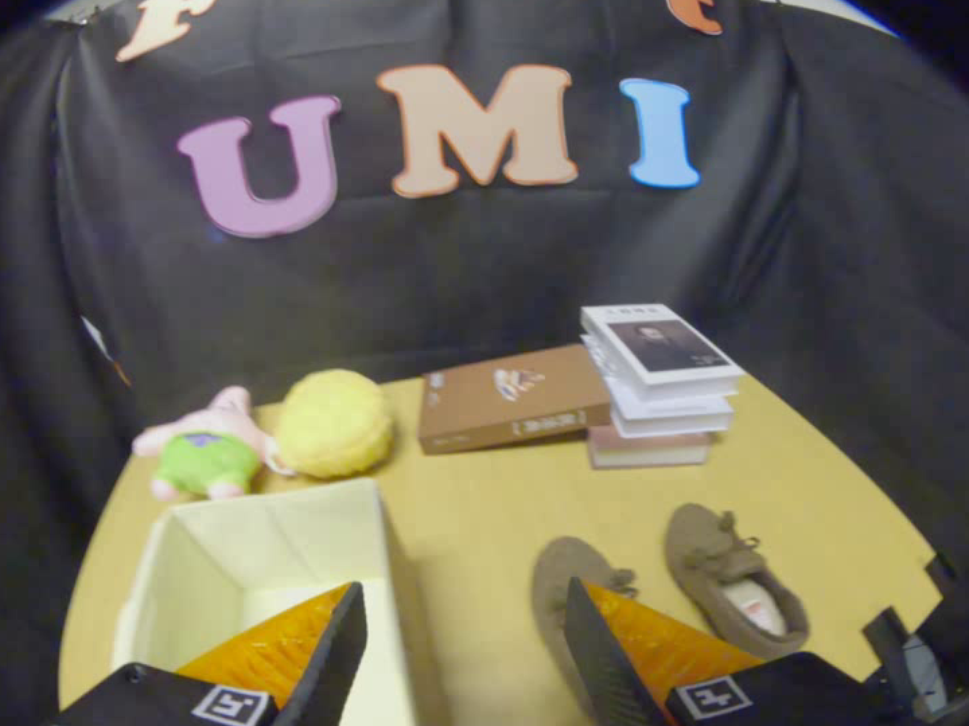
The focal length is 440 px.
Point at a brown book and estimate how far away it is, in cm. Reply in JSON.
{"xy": [528, 395], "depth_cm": 58.3}
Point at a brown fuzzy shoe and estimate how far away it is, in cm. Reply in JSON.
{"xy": [755, 615], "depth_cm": 28.1}
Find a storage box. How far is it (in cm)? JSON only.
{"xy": [246, 554], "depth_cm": 34.9}
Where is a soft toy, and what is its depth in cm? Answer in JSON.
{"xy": [335, 420], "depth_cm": 53.0}
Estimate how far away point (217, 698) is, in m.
0.061
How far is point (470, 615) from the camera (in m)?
0.374
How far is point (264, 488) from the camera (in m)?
0.555
